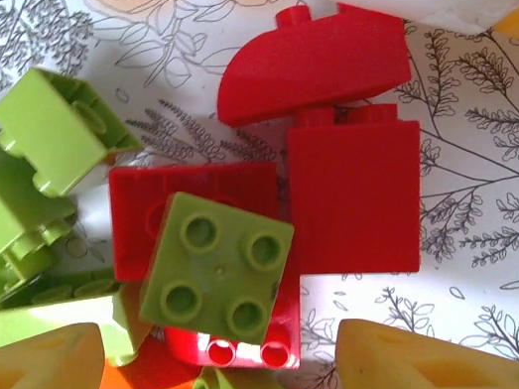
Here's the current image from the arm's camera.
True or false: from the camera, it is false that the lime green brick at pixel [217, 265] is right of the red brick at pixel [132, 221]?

false

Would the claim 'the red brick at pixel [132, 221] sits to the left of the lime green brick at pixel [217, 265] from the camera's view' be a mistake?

no

